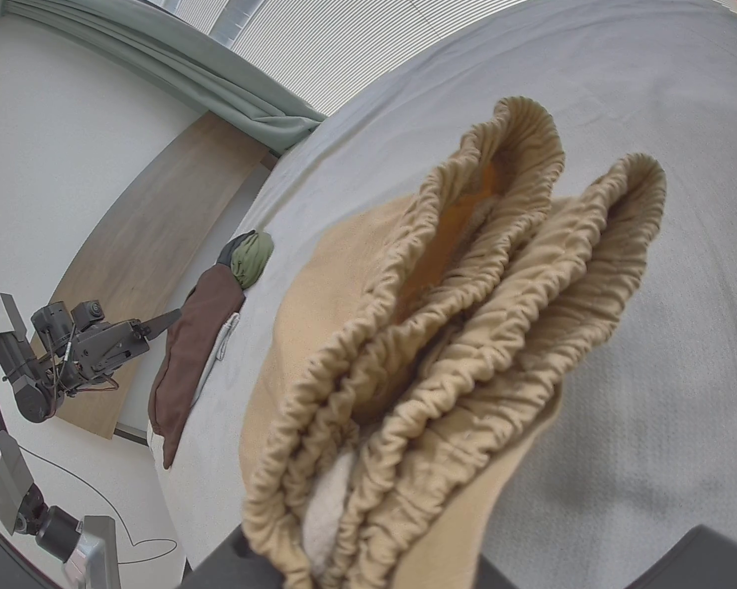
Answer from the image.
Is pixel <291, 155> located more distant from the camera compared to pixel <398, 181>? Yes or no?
yes
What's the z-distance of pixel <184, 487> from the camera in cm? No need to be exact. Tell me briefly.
Around 25 cm.
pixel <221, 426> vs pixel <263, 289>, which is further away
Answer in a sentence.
Pixel <263, 289> sits farther back.
